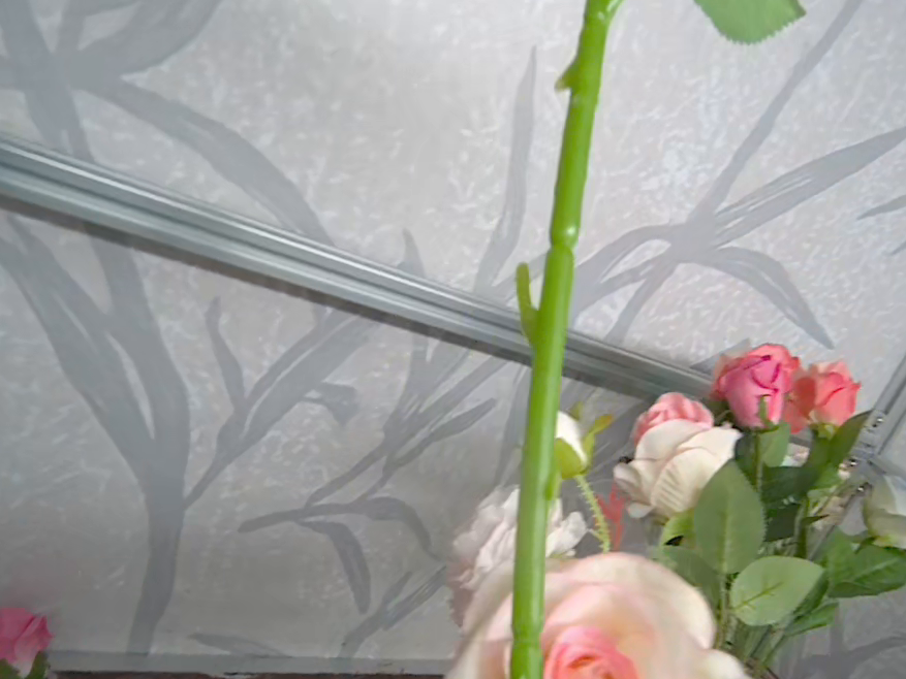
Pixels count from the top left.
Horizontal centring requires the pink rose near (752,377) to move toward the left.
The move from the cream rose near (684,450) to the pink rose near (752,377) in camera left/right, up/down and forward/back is 8 centimeters to the right, 5 centimeters up and 13 centimeters forward.
